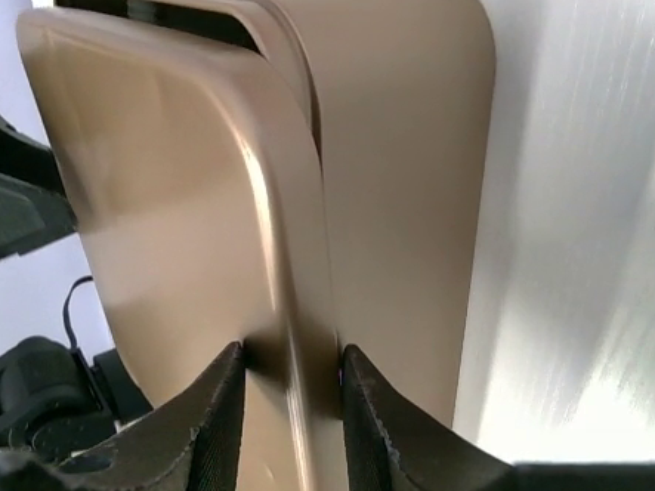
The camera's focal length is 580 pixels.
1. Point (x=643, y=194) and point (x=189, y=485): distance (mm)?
~104 millimetres
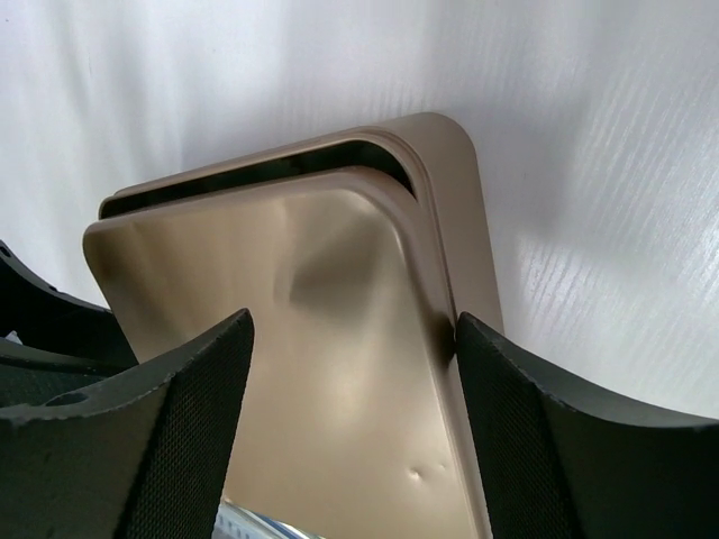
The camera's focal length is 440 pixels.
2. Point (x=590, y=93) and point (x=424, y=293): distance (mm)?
~93 millimetres
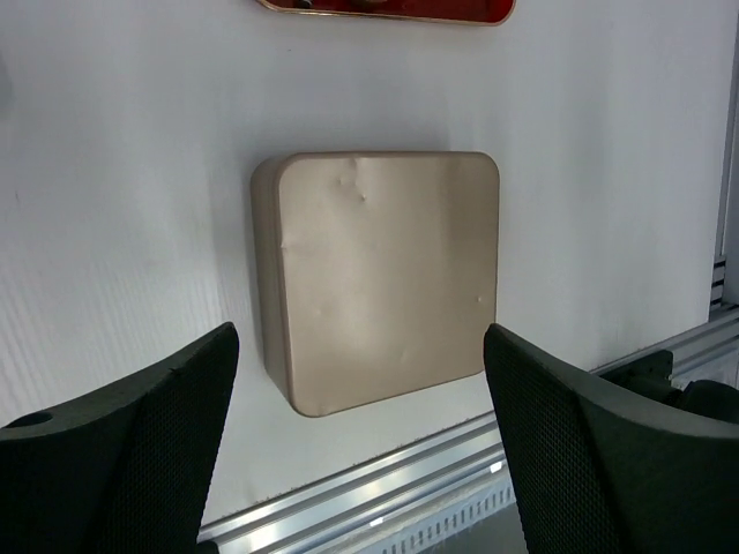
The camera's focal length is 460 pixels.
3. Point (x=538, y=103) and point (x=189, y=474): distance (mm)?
~456 millimetres
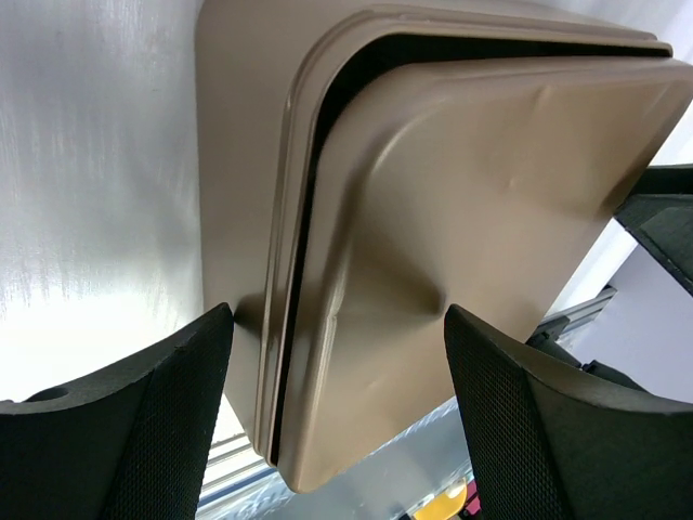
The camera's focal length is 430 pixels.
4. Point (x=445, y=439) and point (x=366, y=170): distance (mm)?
~639 millimetres
